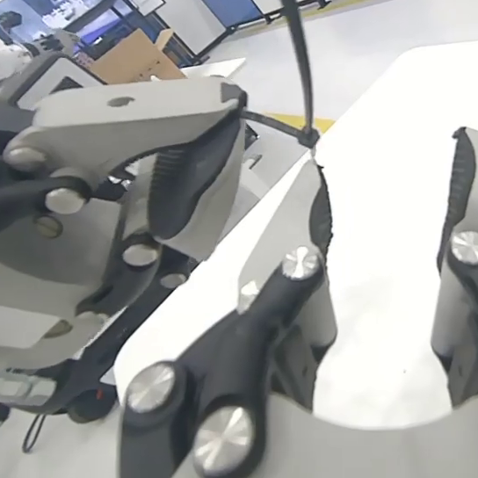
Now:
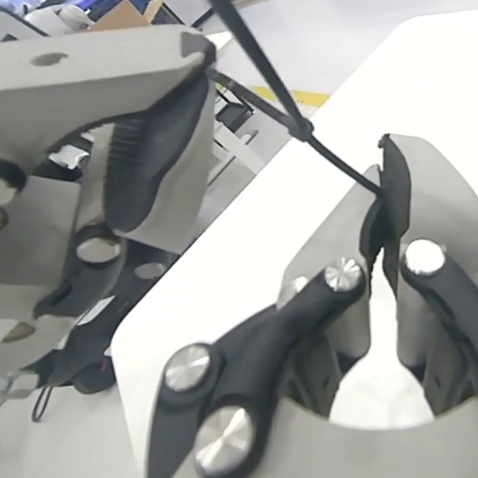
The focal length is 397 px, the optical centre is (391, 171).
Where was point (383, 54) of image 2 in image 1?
[387, 81]
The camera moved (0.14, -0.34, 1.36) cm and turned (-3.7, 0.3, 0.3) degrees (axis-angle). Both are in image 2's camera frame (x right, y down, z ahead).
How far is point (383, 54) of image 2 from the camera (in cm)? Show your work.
In image 1: (387, 81)
Lens distortion: small
Without the rotation = (387, 81) rotated by (3.7, -0.3, -0.3) degrees = (384, 54)
Parallax in x = 384 - 383 = 1 px, too small to triangulate
Depth by eye ≈ 57.5 cm
